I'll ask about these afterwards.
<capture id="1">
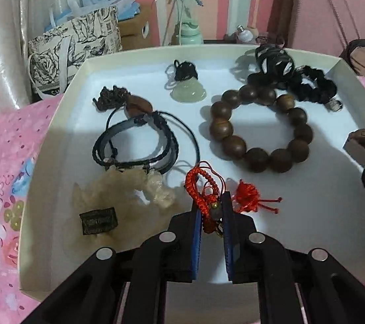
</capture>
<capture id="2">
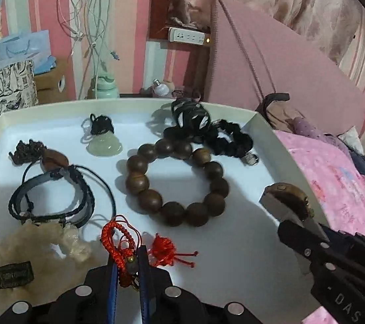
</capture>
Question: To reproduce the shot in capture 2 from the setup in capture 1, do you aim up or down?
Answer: up

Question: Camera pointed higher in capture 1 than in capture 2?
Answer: no

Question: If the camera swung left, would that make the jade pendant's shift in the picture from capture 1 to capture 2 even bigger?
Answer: no

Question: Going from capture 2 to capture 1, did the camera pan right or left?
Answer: left

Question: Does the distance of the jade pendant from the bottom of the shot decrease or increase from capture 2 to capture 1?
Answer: increase

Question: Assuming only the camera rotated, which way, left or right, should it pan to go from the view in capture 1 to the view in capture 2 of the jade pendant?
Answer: right

